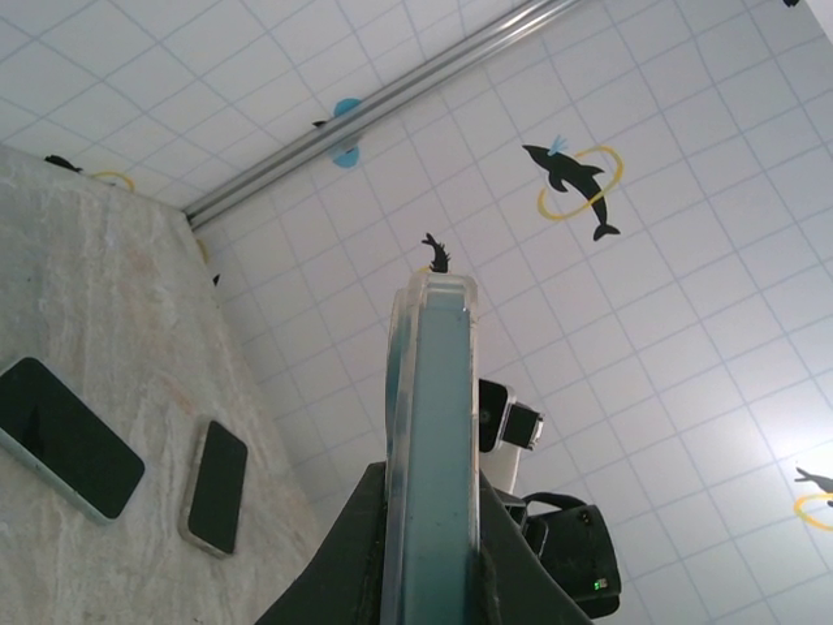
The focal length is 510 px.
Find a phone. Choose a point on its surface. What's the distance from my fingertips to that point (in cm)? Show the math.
Where the fingertips would meet: at (422, 490), depth ≈ 9.6 cm
Phone: at (50, 430), depth ≈ 40.7 cm
Forward = object depth − fingertip depth = 40.7 − 9.6 = 31.1 cm
Right of the fingertips ≈ -29.6 cm
Down from the fingertips ≈ 6.0 cm
Total distance = √(forward² + right² + down²) = √(31.1² + (-29.6)² + 6.0²) = 43.4 cm
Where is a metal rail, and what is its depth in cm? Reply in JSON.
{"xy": [371, 111], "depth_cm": 78.9}
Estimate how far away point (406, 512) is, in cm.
6.6
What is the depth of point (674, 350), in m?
0.724
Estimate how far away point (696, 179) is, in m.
0.723
